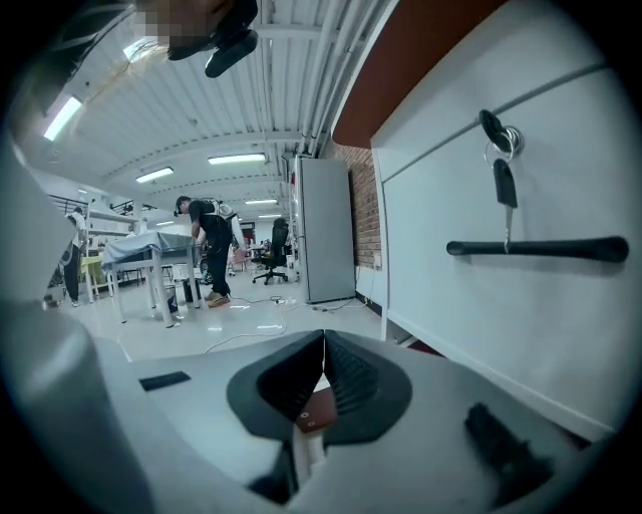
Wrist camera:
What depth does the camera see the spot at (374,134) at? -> The camera is 0.6 ft from the spot at (374,134).
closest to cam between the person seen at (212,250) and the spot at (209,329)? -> Should be the spot at (209,329).
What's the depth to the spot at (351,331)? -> It's about 3.1 ft away.
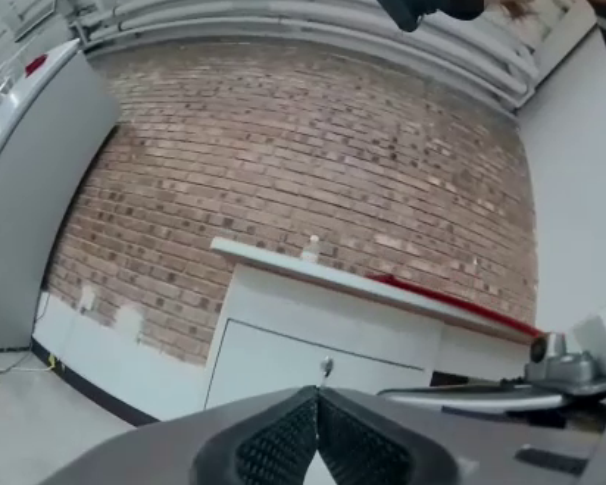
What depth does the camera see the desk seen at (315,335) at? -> The camera is 0.9 ft from the desk seen at (315,335).
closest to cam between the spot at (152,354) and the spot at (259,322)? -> Should be the spot at (259,322).
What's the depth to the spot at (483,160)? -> It's about 3.7 ft away.
